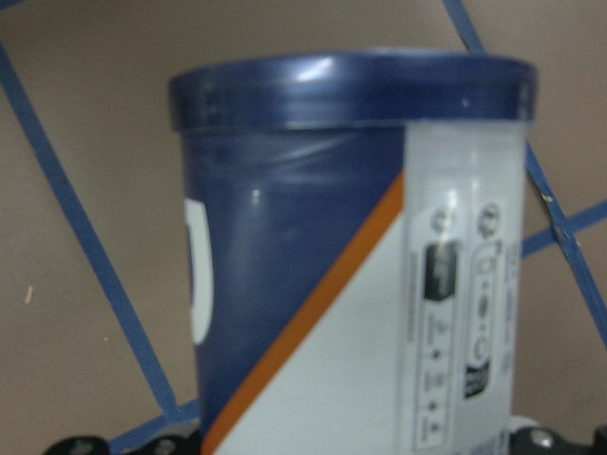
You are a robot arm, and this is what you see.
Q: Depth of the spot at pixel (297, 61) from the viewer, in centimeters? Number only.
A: 8.8
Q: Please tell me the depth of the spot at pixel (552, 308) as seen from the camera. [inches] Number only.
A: 9.9
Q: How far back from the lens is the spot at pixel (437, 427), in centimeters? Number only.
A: 10.4
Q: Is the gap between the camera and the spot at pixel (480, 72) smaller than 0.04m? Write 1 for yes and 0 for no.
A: 0
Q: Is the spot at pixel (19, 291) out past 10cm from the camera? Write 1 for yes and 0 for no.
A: 1
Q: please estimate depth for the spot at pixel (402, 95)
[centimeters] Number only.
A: 8.5
